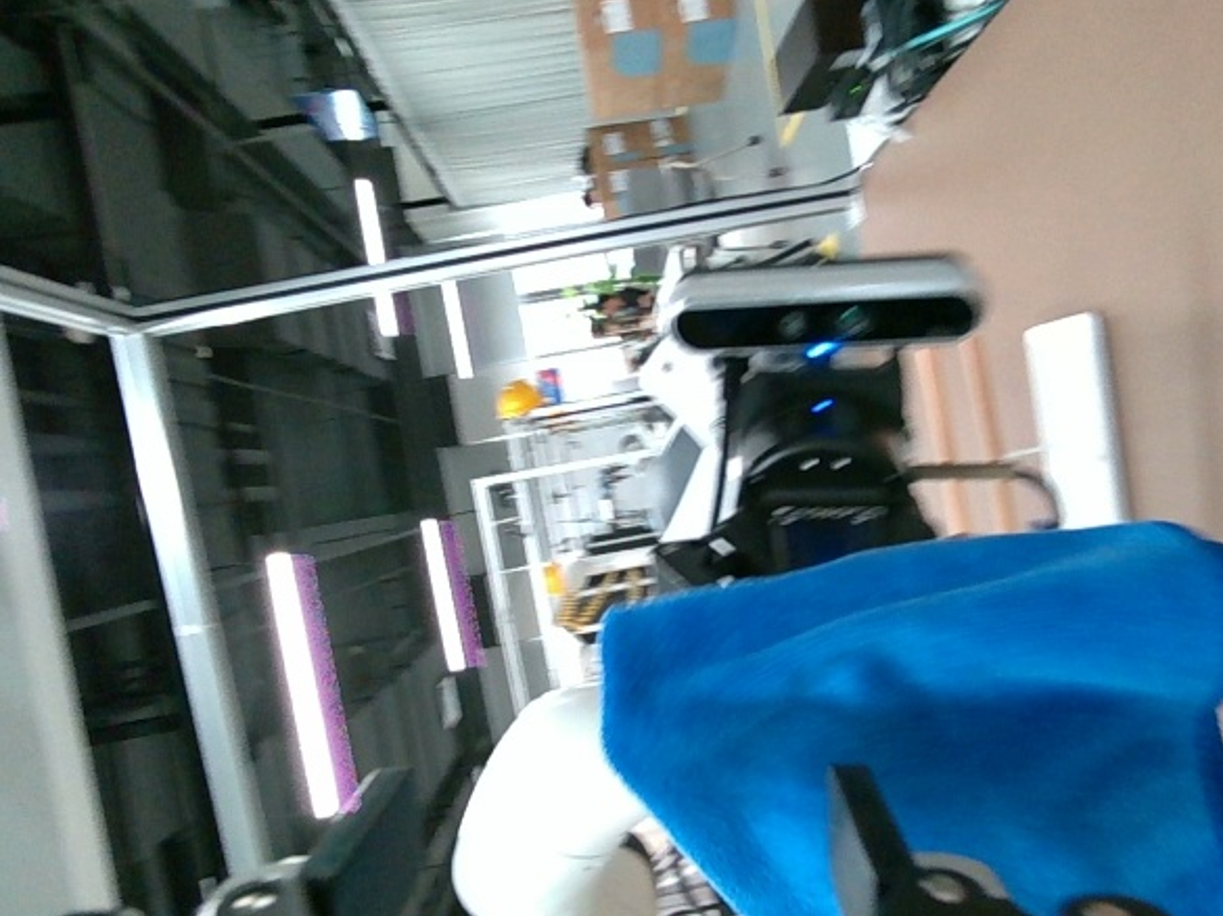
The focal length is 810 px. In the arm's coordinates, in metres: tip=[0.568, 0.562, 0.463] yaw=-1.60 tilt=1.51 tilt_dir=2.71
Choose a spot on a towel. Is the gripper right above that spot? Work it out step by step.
Towel: at (1029, 684)
Going straight down, the gripper lands at: (1019, 715)
Error right in the image ≈ -0.005 m
Error up in the image ≈ 0.000 m
Image right, in the arm's axes = (cos(yaw), sin(yaw)) = (cos(-1.60), sin(-1.60)) = (-0.029, -1.000)
Image up, in the arm's axes = (-sin(yaw), cos(yaw)) = (1.000, -0.029)
Move = error right * image right + error up * image up = -0.005 * (-0.029, -1.000) + 0.000 * (1.000, -0.029) = (0.000, 0.005) m
New position = tip + move = (0.568, 0.562) + (0.000, 0.005) = (0.568, 0.567) m
Length of the move = sqrt(0.000^2 + 0.005^2) = 0.005 m
Lined up (within 0.02 m)? 0.005 < 0.02, so yes
